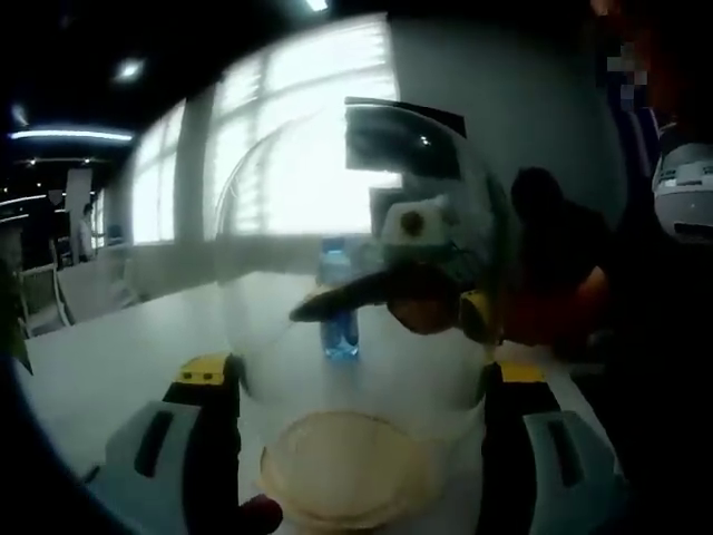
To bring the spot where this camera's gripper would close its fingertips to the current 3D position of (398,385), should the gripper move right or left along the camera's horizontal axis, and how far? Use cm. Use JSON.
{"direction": "right", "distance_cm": 5.7}

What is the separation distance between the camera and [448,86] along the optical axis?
110.1 centimetres

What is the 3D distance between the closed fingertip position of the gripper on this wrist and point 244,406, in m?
0.260

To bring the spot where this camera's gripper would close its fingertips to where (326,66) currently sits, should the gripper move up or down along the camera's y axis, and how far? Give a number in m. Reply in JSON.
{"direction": "up", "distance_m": 1.501}

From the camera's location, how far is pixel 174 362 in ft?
1.048

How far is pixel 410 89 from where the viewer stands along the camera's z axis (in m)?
1.183

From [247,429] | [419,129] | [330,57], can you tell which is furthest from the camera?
[330,57]

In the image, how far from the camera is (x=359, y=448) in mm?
188

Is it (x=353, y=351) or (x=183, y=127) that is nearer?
(x=353, y=351)

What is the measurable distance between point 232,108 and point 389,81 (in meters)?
1.441

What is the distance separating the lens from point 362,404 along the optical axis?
0.915 ft

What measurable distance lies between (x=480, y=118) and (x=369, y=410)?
146.5 centimetres

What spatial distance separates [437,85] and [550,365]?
5.037 ft

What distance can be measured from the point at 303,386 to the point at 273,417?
0.081m

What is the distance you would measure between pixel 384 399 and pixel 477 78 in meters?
1.671

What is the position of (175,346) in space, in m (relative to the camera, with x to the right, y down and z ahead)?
(-0.425, 0.197, 0.383)

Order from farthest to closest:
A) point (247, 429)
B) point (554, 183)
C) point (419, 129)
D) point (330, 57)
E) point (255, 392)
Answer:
point (330, 57)
point (419, 129)
point (554, 183)
point (255, 392)
point (247, 429)

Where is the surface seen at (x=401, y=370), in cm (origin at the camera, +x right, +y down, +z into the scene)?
(6.5, 18.4, 35.7)

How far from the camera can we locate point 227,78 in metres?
1.576

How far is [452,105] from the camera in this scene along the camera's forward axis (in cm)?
111.4

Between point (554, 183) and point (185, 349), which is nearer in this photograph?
point (185, 349)

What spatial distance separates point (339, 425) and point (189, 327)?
51.4 cm

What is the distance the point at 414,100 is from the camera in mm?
1184

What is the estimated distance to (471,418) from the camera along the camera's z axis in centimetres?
22.3

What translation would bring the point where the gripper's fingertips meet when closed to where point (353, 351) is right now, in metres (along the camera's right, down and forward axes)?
(-0.013, 0.119, 0.288)

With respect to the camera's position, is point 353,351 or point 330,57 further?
point 330,57

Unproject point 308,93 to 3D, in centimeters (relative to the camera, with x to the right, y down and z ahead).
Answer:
(-39.9, -121.8, 138.3)
